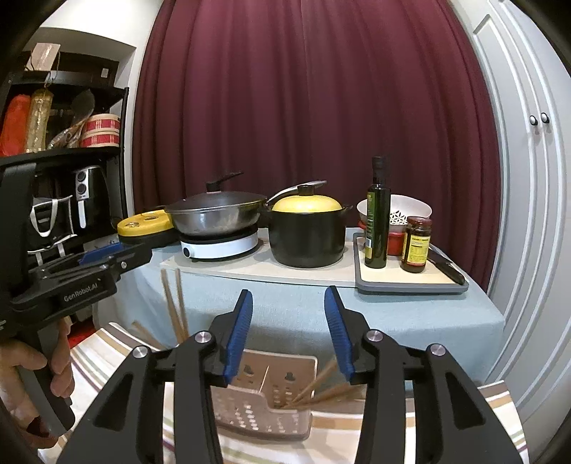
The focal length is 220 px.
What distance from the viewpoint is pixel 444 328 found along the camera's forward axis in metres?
0.331

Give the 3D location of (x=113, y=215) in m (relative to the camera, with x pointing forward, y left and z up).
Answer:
(0.864, 0.915, 0.134)

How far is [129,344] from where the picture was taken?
1.318 ft

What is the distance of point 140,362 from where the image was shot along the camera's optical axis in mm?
61

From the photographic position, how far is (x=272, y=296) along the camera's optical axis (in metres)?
0.485

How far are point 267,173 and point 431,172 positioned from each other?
0.700 meters

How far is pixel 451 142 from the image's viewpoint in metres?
0.614

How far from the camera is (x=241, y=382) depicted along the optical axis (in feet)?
0.902

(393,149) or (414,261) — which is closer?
(414,261)

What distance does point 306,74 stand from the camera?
0.720 meters

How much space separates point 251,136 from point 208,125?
23.8cm

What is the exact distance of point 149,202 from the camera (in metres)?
1.023

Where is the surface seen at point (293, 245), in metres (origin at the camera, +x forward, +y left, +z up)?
(0.560, -0.012, -0.013)

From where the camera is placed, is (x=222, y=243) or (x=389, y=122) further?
(x=389, y=122)

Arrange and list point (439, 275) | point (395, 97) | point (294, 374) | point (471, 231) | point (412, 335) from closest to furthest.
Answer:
point (294, 374)
point (412, 335)
point (439, 275)
point (471, 231)
point (395, 97)

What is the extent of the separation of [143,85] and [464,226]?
1.739 metres

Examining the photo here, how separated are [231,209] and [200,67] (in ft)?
2.936

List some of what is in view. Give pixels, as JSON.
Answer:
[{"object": "striped tablecloth", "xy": [500, 410]}]
